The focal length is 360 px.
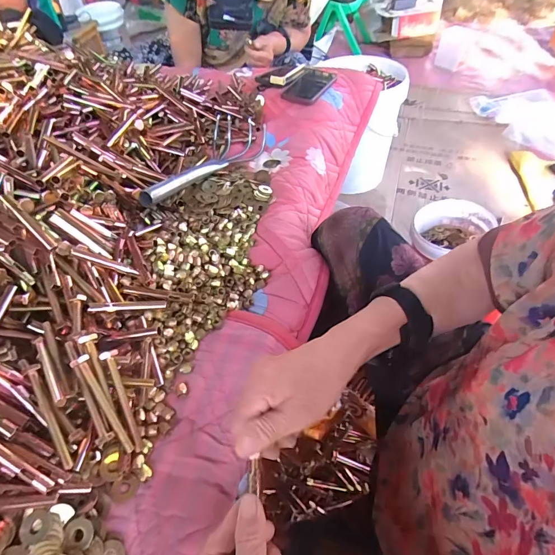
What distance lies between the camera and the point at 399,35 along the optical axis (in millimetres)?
2087

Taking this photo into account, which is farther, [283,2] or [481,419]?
[283,2]

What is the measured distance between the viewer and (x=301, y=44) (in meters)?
1.166

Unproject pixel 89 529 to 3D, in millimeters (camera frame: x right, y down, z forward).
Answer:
(-163, 218, 314)

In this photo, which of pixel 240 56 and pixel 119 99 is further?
pixel 240 56

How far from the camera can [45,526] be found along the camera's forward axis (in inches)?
12.05

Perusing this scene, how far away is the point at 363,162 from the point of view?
130.7 cm

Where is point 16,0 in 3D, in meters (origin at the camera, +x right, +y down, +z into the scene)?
(-1.068, -1.134, 1.438)

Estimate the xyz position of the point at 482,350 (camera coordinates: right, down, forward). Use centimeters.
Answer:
(19.1, 6.8, 34.2)

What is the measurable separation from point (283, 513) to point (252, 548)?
1.830ft

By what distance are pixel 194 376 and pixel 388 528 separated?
0.266 meters

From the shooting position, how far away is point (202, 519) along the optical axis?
1.080ft

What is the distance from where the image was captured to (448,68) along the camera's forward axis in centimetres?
206.7

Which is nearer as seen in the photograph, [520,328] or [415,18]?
[520,328]

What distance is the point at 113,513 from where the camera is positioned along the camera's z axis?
0.336 metres

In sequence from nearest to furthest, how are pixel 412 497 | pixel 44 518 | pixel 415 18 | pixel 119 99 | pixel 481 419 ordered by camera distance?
pixel 481 419 → pixel 44 518 → pixel 412 497 → pixel 119 99 → pixel 415 18

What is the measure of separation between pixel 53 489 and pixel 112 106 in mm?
619

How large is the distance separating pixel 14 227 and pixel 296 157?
0.467m

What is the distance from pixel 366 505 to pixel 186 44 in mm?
1355

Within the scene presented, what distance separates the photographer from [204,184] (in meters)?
0.614

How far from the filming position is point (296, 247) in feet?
1.738

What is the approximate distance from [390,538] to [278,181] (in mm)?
522

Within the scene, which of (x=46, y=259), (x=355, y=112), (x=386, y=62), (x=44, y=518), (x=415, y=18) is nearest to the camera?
(x=44, y=518)
